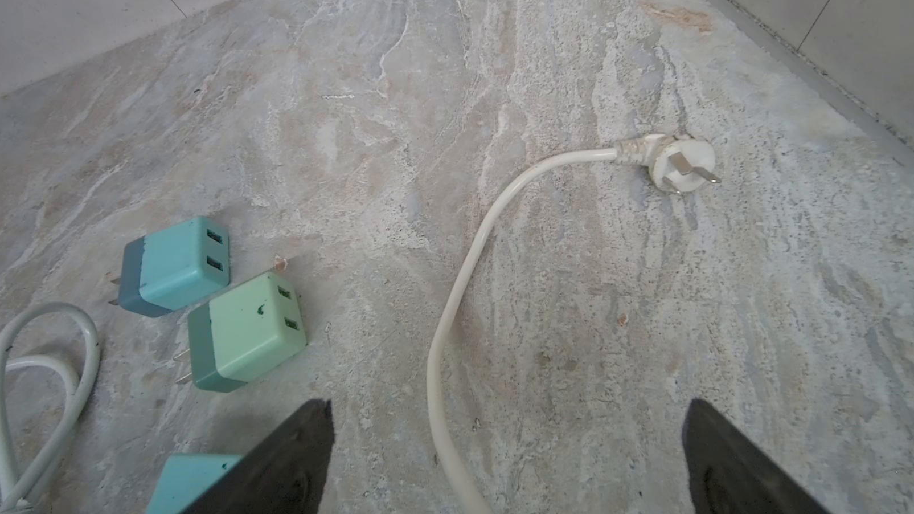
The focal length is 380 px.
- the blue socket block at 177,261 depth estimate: 216mm
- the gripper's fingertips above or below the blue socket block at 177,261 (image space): Below
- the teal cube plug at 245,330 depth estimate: 191mm
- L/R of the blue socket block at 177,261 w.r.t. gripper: Left
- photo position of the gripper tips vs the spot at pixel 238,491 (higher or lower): Higher
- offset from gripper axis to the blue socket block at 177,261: 178mm left / 36mm down
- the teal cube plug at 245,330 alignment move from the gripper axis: 123mm left / 51mm down
